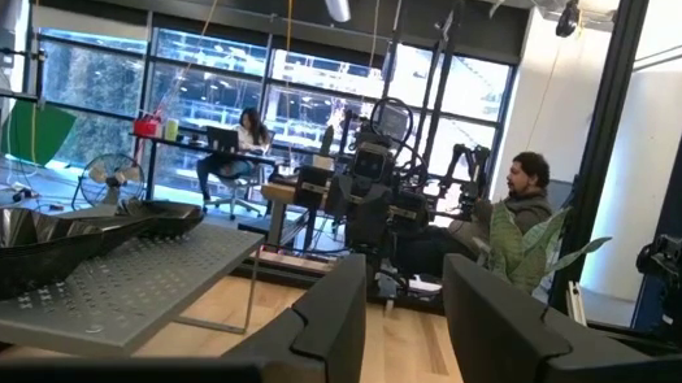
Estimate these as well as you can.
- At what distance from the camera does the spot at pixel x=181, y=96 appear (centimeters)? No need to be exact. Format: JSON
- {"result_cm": 425}
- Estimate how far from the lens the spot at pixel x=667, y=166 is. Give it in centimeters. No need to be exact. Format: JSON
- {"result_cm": 307}
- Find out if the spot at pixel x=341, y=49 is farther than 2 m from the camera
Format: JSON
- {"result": true}
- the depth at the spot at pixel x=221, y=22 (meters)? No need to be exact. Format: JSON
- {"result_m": 4.16}
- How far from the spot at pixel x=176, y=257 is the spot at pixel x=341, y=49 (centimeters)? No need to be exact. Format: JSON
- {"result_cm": 389}
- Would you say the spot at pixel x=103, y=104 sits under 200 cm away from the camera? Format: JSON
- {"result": false}
